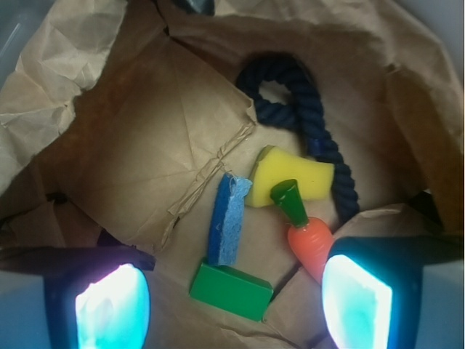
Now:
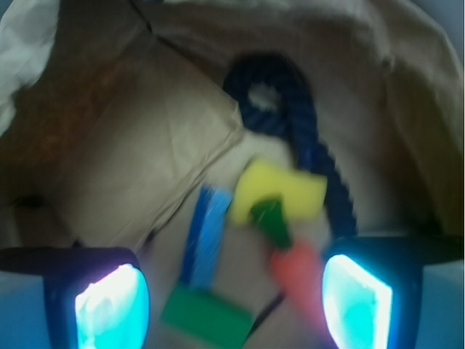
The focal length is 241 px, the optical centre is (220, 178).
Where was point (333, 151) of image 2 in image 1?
[335, 139]
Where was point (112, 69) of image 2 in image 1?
[129, 68]
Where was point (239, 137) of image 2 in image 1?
[252, 129]
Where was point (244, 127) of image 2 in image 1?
[257, 122]
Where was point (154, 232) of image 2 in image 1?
[179, 218]
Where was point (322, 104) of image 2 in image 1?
[326, 97]
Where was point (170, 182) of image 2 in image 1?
[189, 173]
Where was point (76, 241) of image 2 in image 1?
[102, 233]
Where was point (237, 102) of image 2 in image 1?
[252, 100]
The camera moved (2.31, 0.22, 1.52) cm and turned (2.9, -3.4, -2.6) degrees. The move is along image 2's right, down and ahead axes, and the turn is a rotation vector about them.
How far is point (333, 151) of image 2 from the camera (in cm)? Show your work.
Same point in image 1: (335, 139)
Lens distortion: small
Without the rotation = (335, 139) rotated by (-2.9, 3.4, 2.6) degrees = (354, 156)
Disparity in x = 354 - 333 = 21 px
Pixels from centre = 354 - 220 = 134 px
Depth = (focal length * move right - pixels from centre * move ahead) / disparity = (241 * 2.31 - 134 * 1.52) / 21 = (556.71 - 203.68) / 21 = 353.03 / 21 = 16.8 cm
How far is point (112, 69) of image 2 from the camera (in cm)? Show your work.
Same point in image 1: (129, 68)
Lens distortion: small
Without the rotation = (129, 68) rotated by (-2.9, 3.4, 2.6) degrees = (151, 81)
Disparity in x = 151 - 112 = 39 px
Pixels from centre = 151 - 220 = -69 px
Depth = (focal length * move right - pixels from centre * move ahead) / disparity = (241 * 2.31 - (-69) * 1.52) / 39 = (556.71 - (-104.88)) / 39 = 661.59 / 39 = 17.0 cm
